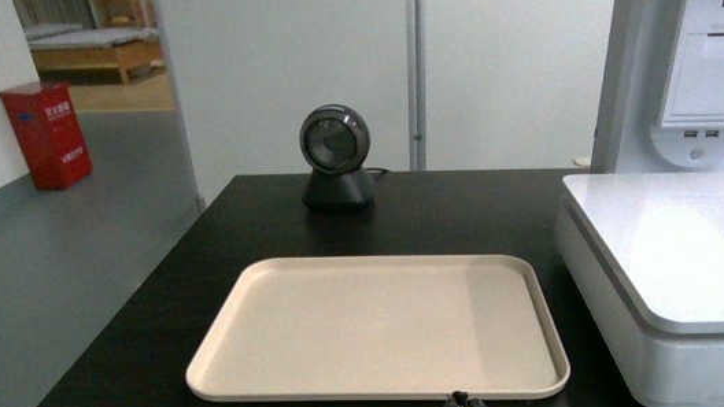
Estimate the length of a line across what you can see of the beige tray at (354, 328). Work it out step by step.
Physical span ≈ 30.1 cm
Opposite edges: (209, 330), (554, 326)
Span in pixels = √((554 − 209)² + (330 − 326)²) = 345 px
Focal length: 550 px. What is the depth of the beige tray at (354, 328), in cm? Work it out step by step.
Distance from the camera = focal length × physical span / span in pixels = 550 × 30.1 / 345 = 48.0 cm
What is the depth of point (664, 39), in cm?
57.1
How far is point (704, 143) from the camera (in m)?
0.630
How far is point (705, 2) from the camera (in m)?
0.539
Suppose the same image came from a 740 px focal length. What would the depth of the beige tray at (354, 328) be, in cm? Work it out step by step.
Distance from the camera = focal length × physical span / span in pixels = 740 × 30.1 / 345 = 64.6 cm
